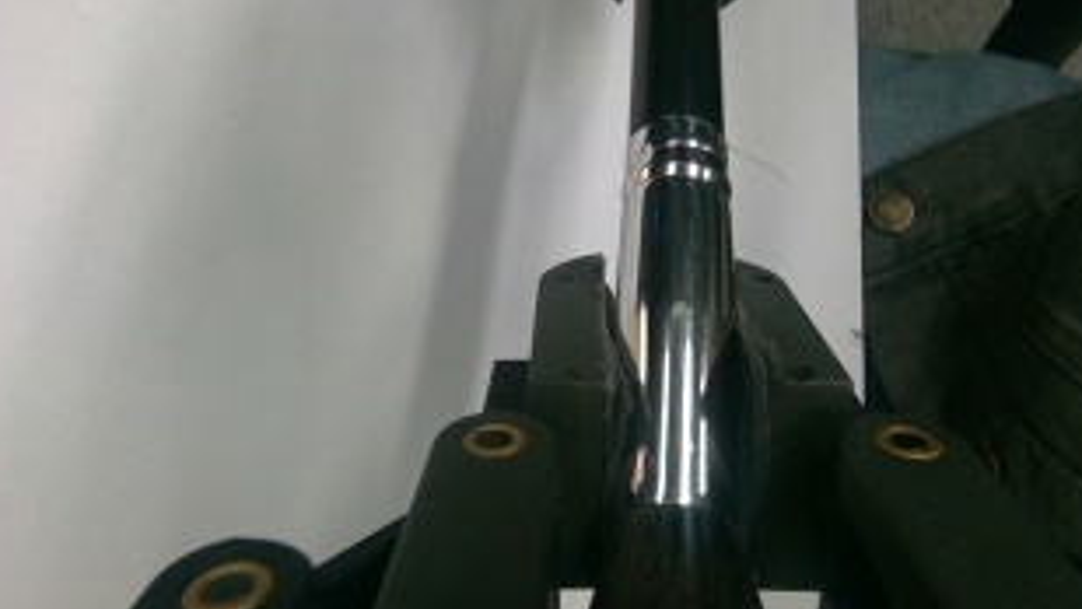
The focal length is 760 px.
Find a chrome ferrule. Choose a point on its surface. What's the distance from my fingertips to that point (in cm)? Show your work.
Where the fingertips would meet: at (653, 323), depth: about 11.4 cm
Chrome ferrule: at (674, 288), depth: about 9.2 cm
Forward = object depth - fingertip depth = 9.2 - 11.4 = -2.2 cm
Right of the fingertips: about 0.1 cm
Down from the fingertips: about -0.6 cm
Straight-line distance = sqrt(forward^2 + right^2 + down^2) = sqrt((-2.2)^2 + 0.1^2 + (-0.6)^2) = 2.3 cm
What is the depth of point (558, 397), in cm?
8.0
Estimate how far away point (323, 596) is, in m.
0.062
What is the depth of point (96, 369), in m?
0.159
